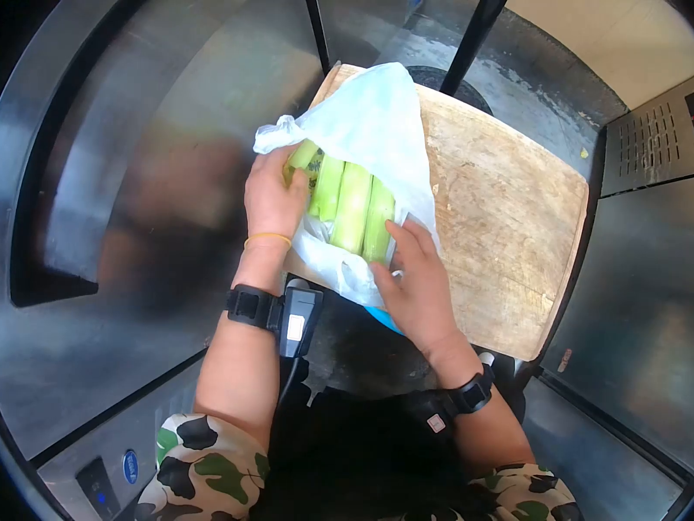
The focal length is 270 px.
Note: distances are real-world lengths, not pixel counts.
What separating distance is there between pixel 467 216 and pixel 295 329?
0.880 feet

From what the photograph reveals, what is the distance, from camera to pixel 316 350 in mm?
704

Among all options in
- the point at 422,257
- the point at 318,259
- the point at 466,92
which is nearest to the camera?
the point at 422,257

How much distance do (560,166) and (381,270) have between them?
0.360 meters

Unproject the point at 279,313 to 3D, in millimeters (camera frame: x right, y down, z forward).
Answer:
(-65, 50, 248)

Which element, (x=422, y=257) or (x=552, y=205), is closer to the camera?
(x=422, y=257)

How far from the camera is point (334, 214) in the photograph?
0.326m

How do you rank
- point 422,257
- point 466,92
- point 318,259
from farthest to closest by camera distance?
point 466,92, point 318,259, point 422,257

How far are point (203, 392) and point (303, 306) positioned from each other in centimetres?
12.7

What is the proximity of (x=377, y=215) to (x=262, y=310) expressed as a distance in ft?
0.562

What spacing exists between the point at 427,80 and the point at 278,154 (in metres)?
0.662

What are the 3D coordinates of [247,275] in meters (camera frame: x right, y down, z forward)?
(-0.095, 0.014, 0.243)

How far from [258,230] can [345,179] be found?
12.6 cm

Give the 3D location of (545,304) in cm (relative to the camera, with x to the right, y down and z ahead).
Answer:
(31.5, 6.9, 33.4)

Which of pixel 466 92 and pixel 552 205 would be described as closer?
pixel 552 205

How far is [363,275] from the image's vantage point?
1.009 feet

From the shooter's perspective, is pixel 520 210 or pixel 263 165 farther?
pixel 520 210

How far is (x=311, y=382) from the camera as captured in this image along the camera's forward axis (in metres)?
0.726

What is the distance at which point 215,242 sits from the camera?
14.35 inches

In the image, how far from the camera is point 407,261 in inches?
10.23

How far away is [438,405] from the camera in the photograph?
9.13 inches

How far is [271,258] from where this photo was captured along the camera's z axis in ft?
0.832

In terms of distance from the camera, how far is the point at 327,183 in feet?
1.059
